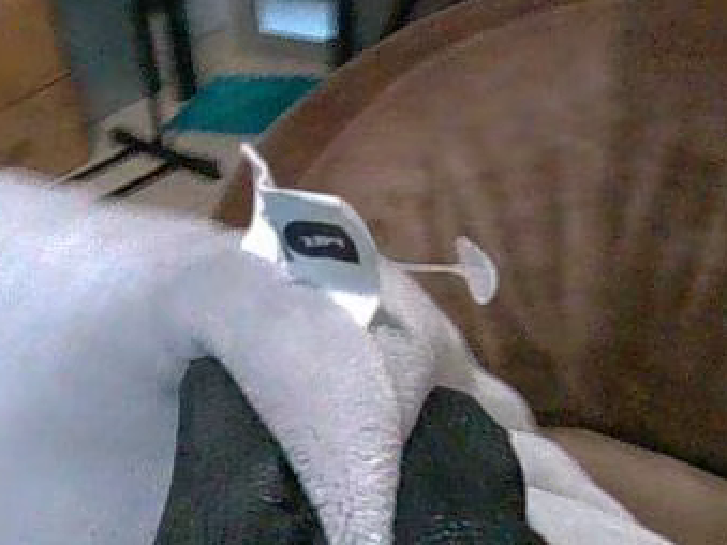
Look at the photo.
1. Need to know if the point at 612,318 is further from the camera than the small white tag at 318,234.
yes
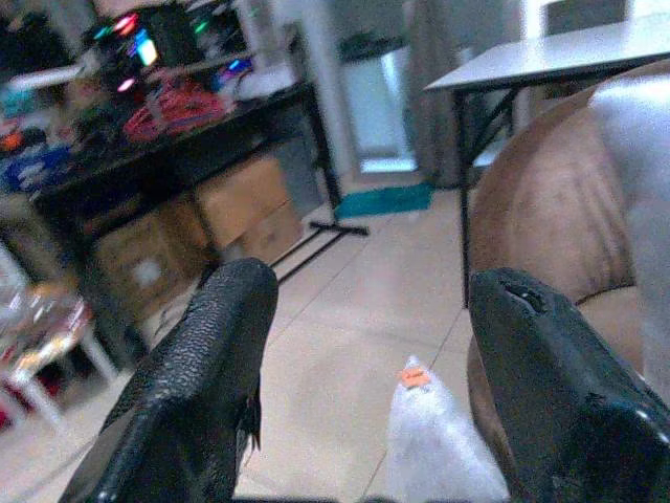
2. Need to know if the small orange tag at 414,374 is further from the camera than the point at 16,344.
no
